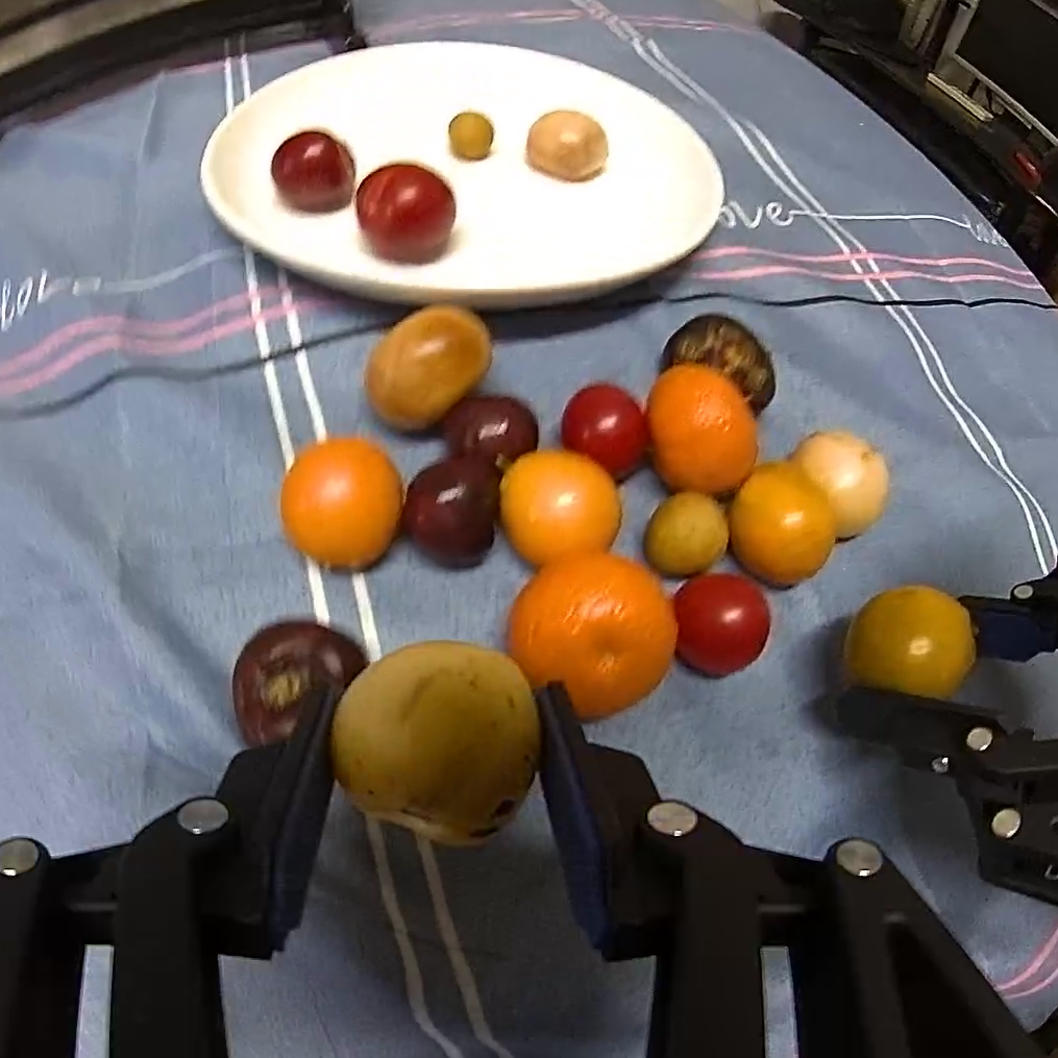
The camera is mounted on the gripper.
Width across the yellow-green fruit at pixel (437, 726), please.
(A) 0.065 m
(B) 0.035 m
(B)
Check which of the white plate at pixel (530, 241) and the dark wrinkled fruit at pixel (287, 660) is farther from the camera.
(A) the dark wrinkled fruit
(B) the white plate
(B)
Estimate the distance from the camera to the yellow-green fruit at pixel (437, 726).
(A) 0.098 m
(B) 0.184 m
(A)
